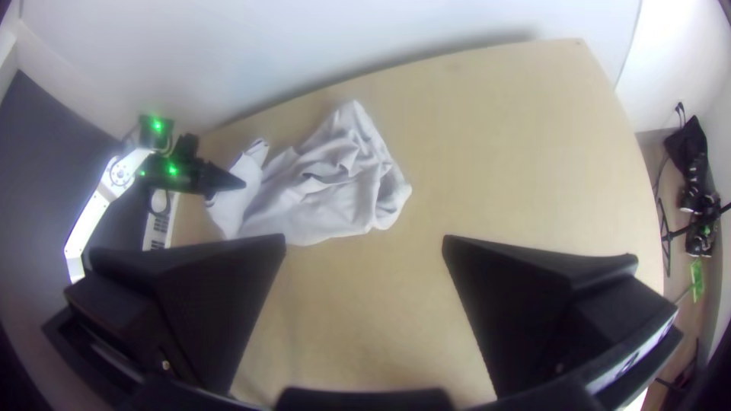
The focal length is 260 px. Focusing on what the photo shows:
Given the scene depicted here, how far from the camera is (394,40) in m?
0.582

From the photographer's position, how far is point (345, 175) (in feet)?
1.383

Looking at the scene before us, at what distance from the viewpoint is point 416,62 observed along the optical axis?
503 millimetres

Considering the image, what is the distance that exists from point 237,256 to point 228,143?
2.465 feet

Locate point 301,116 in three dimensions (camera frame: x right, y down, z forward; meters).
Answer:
(-0.153, -0.136, 0.593)

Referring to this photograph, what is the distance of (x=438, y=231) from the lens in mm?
361

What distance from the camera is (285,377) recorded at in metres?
0.358

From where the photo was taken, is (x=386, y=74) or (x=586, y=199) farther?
(x=386, y=74)

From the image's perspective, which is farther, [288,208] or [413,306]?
[288,208]

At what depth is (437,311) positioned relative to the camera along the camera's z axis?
31.6 cm

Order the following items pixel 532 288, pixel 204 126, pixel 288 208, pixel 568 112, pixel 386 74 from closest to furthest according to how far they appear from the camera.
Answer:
pixel 532 288 → pixel 568 112 → pixel 288 208 → pixel 386 74 → pixel 204 126

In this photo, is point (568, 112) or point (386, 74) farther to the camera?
point (386, 74)

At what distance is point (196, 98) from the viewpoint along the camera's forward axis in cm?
77.3

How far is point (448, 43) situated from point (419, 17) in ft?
0.352

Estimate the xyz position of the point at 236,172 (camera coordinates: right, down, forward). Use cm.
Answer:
(-23.8, -0.4, 44.0)

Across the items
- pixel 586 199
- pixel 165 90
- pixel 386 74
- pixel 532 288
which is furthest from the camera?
pixel 165 90

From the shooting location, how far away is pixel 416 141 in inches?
17.03

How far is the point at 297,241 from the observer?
1.478 feet

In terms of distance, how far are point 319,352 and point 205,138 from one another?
80.7cm

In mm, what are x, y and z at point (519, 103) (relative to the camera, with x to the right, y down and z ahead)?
(257, -118, 373)

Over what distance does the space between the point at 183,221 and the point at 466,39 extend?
0.977 m

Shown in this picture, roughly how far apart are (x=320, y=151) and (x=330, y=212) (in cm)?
11.3

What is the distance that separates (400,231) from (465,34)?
19.45 inches
